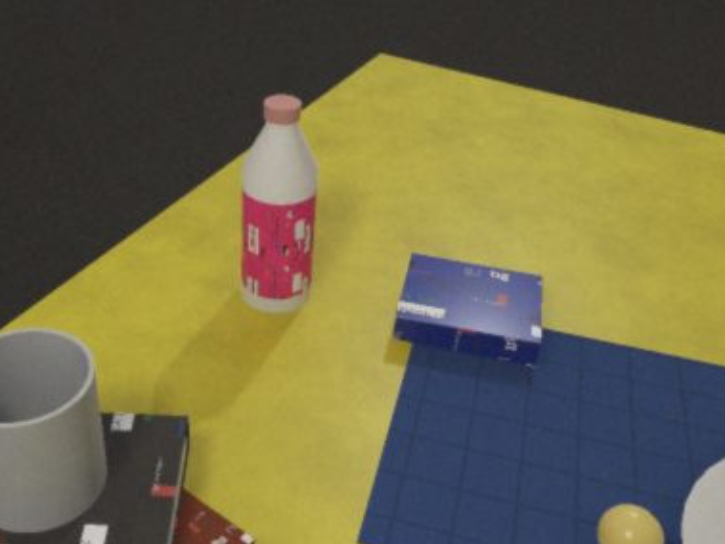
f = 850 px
estimated depth of the bottle located at (278, 211) = 27.5 inches
sensor-to-spot at pixel (347, 202) distance = 36.6 inches
the box located at (471, 309) depth estimate = 29.2 inches
depth of the mug located at (21, 456) = 17.8 inches
depth of the spot at pixel (81, 543) = 19.2 inches
